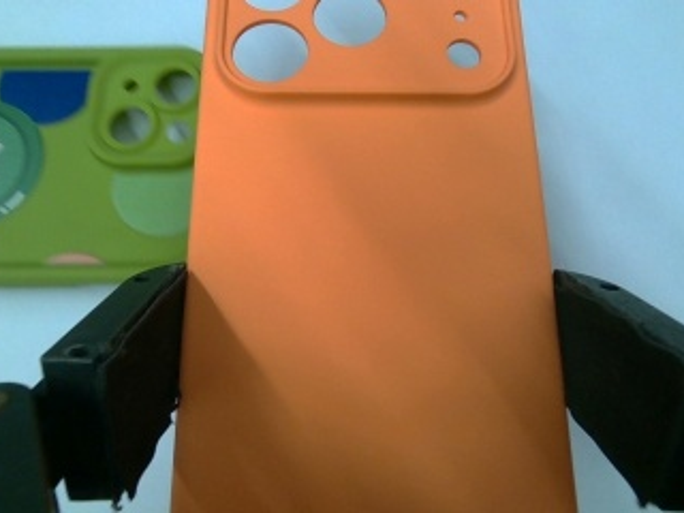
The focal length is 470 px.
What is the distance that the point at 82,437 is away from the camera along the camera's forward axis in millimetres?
56

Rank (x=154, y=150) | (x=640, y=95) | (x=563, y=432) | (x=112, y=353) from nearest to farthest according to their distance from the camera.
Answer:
(x=112, y=353), (x=563, y=432), (x=154, y=150), (x=640, y=95)

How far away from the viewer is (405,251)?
3.36 inches

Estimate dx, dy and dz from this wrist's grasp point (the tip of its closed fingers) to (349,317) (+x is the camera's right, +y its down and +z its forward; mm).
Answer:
(-2, 4, -30)

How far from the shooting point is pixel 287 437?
7.7 centimetres

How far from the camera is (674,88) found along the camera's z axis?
159mm

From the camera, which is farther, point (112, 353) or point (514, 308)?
point (514, 308)

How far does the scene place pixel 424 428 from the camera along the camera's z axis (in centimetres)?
7.8

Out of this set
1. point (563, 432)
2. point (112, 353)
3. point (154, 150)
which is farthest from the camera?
point (154, 150)

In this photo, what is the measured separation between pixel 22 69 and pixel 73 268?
68mm

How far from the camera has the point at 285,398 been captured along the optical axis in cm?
7.8

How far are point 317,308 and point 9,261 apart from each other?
10.1cm

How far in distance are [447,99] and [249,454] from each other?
2.95 inches

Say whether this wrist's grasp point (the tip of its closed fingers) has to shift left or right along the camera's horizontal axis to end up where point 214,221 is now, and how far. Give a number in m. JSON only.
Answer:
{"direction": "left", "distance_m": 0.027}

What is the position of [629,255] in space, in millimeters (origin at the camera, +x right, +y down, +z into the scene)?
(87, 0, 145)

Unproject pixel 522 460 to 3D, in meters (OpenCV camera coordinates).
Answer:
(0.030, 0.034, 0.078)

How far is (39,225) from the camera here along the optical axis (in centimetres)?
13.0

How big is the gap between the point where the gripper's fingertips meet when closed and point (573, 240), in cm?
7.6

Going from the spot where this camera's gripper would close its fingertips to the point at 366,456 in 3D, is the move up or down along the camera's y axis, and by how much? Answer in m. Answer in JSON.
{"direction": "down", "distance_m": 0.026}

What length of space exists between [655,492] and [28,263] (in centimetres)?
14.8

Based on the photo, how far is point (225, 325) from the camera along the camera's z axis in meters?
0.081

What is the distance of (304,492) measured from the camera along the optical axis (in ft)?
0.248

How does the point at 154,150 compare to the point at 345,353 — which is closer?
the point at 345,353

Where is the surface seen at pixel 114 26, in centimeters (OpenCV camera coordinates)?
(-7.9, -8.0, 15.7)

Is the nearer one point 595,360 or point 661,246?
point 595,360

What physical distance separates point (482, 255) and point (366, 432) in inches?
1.47

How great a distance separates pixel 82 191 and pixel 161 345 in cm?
8.3
